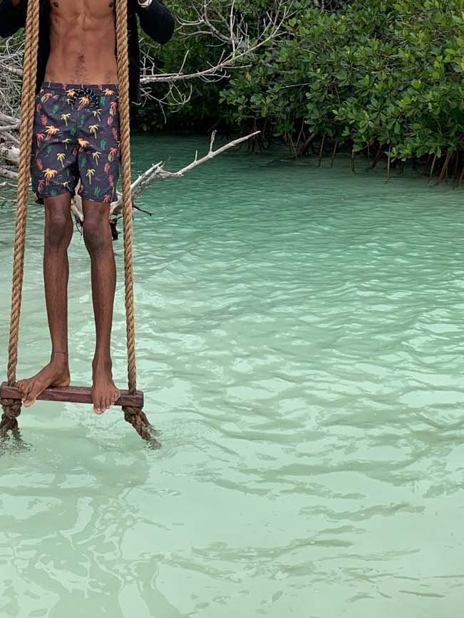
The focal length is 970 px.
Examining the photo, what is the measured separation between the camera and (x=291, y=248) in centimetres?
913

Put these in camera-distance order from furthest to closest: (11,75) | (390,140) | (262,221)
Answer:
1. (390,140)
2. (262,221)
3. (11,75)

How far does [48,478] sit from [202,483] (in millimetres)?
610

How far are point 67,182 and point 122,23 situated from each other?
695 millimetres

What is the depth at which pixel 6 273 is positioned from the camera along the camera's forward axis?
826cm

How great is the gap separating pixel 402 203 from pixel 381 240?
2477 mm

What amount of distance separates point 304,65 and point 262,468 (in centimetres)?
1177

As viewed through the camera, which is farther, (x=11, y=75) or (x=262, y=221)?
(x=262, y=221)

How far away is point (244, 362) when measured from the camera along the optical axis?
5.66 metres

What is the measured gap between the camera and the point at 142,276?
26.3 ft

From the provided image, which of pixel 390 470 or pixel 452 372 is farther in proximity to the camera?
pixel 452 372

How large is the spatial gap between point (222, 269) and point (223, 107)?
12065mm

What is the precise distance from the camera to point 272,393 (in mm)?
5131

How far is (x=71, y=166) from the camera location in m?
3.90

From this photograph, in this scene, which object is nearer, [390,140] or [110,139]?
[110,139]

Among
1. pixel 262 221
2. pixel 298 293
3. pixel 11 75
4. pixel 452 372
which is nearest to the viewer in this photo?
pixel 452 372

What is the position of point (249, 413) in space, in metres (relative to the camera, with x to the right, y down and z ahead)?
(0.08, 0.48, 4.84)

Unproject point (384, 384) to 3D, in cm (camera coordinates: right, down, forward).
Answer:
(78, 37, 533)

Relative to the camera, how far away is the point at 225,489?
3968 millimetres

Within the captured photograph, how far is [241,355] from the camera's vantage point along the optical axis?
5.78m

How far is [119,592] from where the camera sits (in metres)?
3.21

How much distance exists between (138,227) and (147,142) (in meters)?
11.2

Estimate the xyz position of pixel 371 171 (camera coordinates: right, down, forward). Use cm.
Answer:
(214, -212, 1515)
